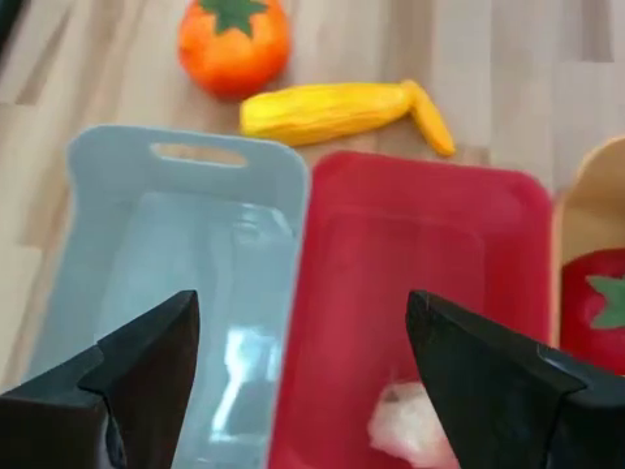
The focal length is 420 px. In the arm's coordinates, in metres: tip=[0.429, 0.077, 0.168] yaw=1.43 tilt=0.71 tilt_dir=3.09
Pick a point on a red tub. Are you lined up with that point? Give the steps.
Red tub: pixel (435, 227)
Where the gripper would land if lowered straight down: (303, 362)
Offset right in the picture: about 0.091 m
Offset up in the picture: about 0.086 m
Picture right, in the arm's axes = (cos(yaw), sin(yaw)) = (cos(1.43), sin(1.43)) = (0.140, 0.990)
Picture up, in the arm's axes = (-sin(yaw), cos(yaw)) = (-0.990, 0.140)
Move = offset right * picture right + offset up * picture up = 0.091 * (0.140, 0.990) + 0.086 * (-0.990, 0.140) = (-0.072, 0.102) m
New position = tip + move = (0.429, 0.077) + (-0.072, 0.102) = (0.357, 0.179) m
Distance to move = sqrt((-0.072)^2 + 0.102^2) = 0.125 m
Lined up (within 0.02 m)? 0.125 >= 0.02, so no
